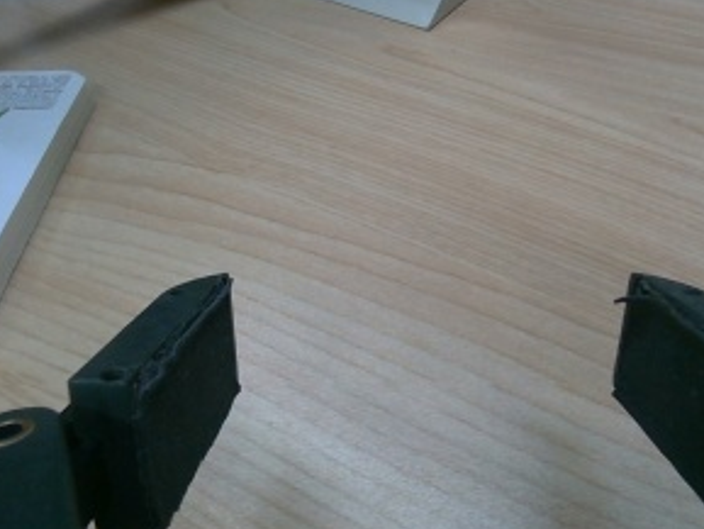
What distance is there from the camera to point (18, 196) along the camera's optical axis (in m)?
0.17

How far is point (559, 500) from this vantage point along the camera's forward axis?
112mm

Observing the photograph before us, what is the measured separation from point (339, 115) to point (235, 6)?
10.4cm

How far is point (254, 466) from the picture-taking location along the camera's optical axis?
12.4cm

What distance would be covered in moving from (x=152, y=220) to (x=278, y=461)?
3.64 inches

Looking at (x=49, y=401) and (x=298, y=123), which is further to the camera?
(x=298, y=123)

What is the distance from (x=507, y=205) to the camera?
16.6 cm

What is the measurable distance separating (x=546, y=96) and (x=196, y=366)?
173 mm

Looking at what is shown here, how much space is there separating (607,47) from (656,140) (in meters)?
0.06

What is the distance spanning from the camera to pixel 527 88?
0.660 ft

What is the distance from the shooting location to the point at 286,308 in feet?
0.49

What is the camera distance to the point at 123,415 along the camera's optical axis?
0.208 feet

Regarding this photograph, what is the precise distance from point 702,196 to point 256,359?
145mm

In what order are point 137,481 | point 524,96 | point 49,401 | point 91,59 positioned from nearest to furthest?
point 137,481
point 49,401
point 524,96
point 91,59

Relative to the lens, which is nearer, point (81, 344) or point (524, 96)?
point (81, 344)

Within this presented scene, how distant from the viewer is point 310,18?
0.807ft

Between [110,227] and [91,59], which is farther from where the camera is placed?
[91,59]

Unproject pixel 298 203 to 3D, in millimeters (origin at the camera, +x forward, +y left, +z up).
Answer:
(174, 17, 20)

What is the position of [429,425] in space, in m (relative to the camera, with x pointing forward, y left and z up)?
(0.126, -0.019, -0.039)

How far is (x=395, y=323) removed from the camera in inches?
5.66

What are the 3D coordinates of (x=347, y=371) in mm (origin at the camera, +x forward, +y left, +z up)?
(136, 1, -28)

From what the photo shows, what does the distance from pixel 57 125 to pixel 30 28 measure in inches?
4.12

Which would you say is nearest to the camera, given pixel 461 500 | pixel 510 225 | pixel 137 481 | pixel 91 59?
pixel 137 481
